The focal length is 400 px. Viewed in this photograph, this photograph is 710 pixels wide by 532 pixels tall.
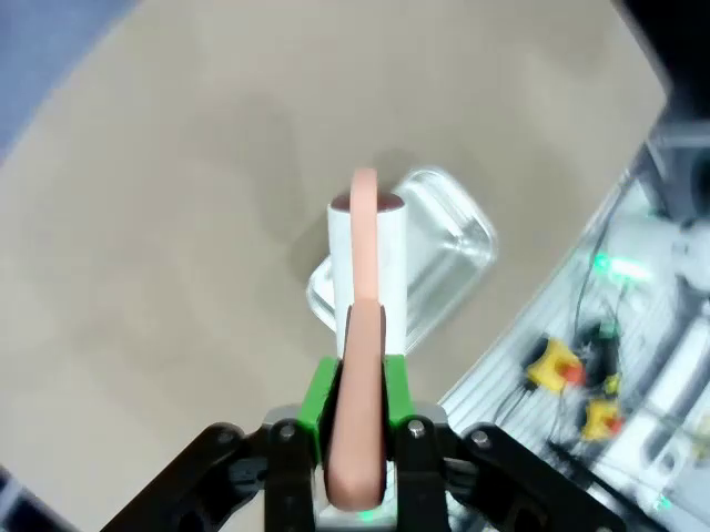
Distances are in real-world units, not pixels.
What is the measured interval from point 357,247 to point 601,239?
2.276ft

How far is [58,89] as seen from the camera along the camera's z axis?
1.071 feet

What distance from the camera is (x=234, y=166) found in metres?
0.391

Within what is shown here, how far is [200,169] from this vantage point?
383 mm

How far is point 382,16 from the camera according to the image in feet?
1.298

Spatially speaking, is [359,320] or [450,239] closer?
[359,320]

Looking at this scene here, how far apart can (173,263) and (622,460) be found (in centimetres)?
106.4

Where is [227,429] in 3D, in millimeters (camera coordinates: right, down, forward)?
(-36, 45, 105)

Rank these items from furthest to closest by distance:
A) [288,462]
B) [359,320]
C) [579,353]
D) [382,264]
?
[579,353] → [382,264] → [359,320] → [288,462]

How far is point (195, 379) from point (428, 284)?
28.4 centimetres

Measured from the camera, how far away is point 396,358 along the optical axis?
0.153 m

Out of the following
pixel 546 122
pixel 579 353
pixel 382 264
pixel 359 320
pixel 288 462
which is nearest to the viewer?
pixel 288 462

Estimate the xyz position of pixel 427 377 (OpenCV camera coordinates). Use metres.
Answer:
(0.091, 0.130, 0.479)

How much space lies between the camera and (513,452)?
96mm

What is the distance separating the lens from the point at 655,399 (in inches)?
30.44

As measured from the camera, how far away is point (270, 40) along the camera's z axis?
1.230 ft

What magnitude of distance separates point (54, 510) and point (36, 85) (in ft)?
3.584

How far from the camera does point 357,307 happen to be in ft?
0.609

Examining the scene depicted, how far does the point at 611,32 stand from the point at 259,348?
701 mm

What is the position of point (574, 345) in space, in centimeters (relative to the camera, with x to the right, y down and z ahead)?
(43.3, 14.4, 70.2)

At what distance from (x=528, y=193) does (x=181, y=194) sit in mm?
410

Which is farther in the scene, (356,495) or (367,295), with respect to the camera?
(367,295)

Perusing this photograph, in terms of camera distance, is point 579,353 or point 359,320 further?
point 579,353
